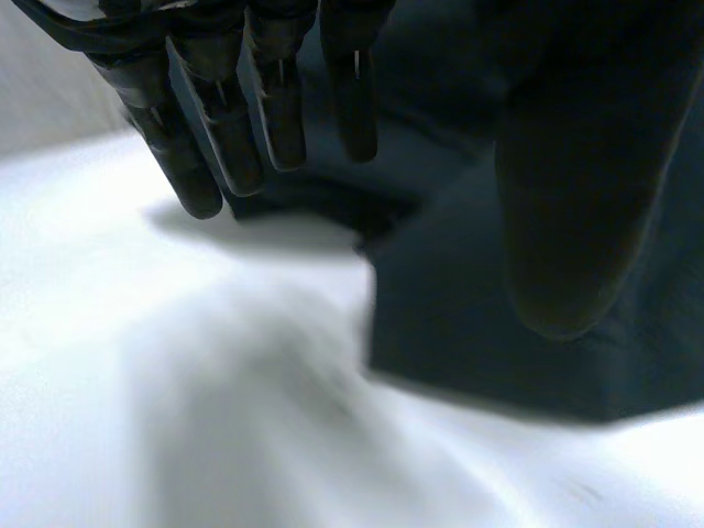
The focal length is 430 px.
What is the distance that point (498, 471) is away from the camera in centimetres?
20.5

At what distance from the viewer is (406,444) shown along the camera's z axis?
0.211 m

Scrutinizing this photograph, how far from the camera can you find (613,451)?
0.216 meters

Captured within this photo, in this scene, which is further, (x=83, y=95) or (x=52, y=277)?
(x=83, y=95)

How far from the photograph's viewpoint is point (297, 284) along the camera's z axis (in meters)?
0.300

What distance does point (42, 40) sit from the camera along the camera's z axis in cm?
59.2

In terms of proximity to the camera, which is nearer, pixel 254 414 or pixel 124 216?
pixel 254 414

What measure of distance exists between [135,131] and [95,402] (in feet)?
1.911

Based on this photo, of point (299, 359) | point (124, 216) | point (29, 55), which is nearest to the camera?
point (299, 359)

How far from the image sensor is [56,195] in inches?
17.82

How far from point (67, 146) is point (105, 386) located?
57.7cm

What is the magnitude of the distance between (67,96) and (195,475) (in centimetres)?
66.1

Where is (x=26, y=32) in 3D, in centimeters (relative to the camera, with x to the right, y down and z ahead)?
(-44.1, -31.8, 58.0)

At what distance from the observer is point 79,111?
64.8 cm

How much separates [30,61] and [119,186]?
314 millimetres

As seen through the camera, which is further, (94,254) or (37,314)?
(94,254)

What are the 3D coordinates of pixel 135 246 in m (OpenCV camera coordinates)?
(-0.170, -0.016, 0.337)

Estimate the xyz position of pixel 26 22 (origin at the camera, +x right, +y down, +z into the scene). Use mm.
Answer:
(-437, -329, 576)

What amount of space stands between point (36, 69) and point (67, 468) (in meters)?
0.632

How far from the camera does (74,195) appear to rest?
0.447 metres

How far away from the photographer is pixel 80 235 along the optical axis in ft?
1.190

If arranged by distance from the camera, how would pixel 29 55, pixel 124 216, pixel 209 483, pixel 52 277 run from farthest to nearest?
pixel 29 55 > pixel 124 216 > pixel 52 277 > pixel 209 483

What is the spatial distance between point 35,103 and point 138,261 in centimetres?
47.8
